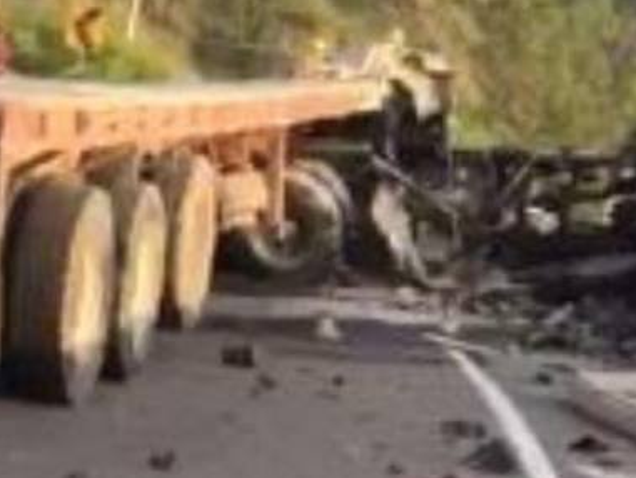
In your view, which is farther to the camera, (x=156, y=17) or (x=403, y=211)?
(x=156, y=17)

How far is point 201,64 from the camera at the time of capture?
1985 inches

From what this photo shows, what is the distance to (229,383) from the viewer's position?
14.7m

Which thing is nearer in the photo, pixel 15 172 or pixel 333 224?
pixel 15 172

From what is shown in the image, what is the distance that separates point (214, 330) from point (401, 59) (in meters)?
10.0

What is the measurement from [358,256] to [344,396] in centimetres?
944

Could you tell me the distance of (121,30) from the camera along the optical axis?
60.1 m

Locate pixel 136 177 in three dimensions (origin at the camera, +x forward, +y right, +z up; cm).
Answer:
(1452, -94, 31)

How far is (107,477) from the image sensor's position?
10924 millimetres

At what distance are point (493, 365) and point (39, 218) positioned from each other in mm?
4959

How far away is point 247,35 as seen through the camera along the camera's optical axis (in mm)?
78468

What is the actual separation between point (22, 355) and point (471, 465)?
2.08 meters

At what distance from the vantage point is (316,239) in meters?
22.6

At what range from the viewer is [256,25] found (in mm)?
79729

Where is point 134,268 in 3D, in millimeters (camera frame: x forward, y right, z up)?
(14296, -930, -148)

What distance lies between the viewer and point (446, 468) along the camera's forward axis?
1203 centimetres

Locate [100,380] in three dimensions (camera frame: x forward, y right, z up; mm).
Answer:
(14235, -1095, -712)

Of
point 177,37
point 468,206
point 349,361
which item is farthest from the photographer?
point 177,37

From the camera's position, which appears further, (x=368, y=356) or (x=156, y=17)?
(x=156, y=17)

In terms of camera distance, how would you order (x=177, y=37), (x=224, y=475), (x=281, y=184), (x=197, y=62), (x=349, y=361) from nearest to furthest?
1. (x=224, y=475)
2. (x=349, y=361)
3. (x=281, y=184)
4. (x=197, y=62)
5. (x=177, y=37)

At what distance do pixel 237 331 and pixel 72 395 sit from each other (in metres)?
5.16

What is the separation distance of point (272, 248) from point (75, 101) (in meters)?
9.06

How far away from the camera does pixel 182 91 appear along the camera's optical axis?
1766cm
